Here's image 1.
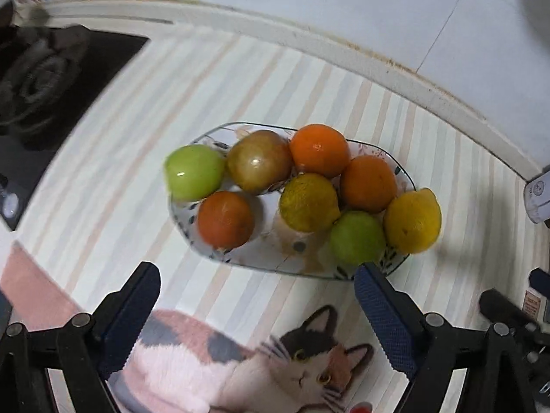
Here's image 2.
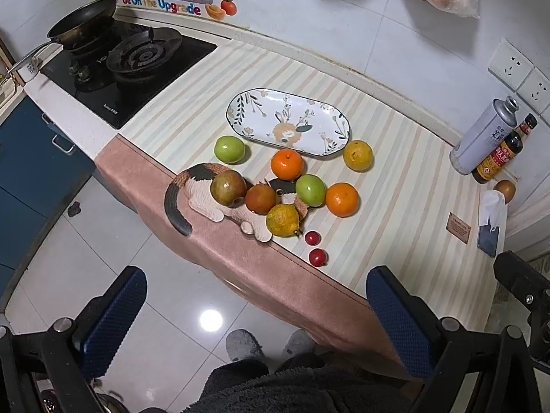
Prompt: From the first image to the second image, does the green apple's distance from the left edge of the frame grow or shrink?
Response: grow

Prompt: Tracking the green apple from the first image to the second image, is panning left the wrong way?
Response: yes

